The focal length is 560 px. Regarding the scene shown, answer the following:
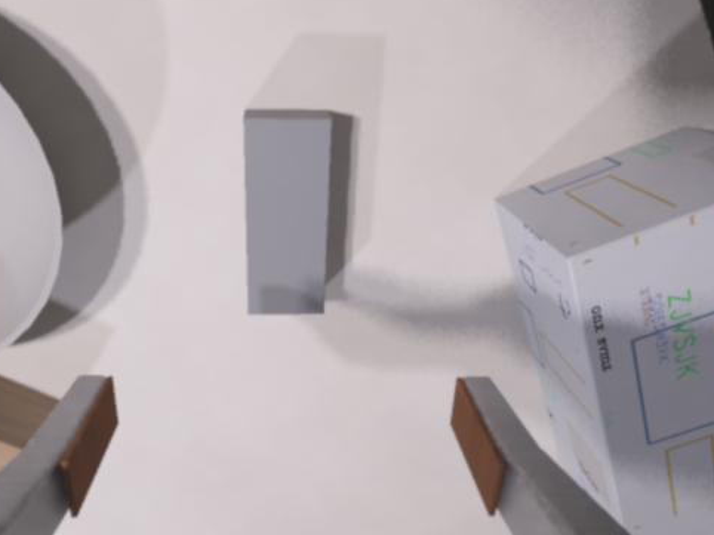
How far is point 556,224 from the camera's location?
0.249 meters

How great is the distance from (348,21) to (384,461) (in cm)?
25.4

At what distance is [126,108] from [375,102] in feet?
0.374

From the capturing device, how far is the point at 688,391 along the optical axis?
260mm

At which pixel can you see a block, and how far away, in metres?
[286,209], 0.251 metres

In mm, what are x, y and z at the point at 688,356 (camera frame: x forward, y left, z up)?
(251, -138, -37)

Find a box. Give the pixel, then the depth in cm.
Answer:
[679,329], 24.5 cm

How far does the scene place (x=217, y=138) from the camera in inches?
10.16

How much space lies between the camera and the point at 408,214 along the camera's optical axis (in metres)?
0.289

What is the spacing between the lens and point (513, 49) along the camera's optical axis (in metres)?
0.264

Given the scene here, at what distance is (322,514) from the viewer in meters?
0.367

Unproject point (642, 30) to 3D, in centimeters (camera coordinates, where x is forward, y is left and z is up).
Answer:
(26.9, -12.7, 10.7)

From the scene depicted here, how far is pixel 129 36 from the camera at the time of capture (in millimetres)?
235

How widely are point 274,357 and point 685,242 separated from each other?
0.200 m

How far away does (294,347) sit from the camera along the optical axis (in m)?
0.311
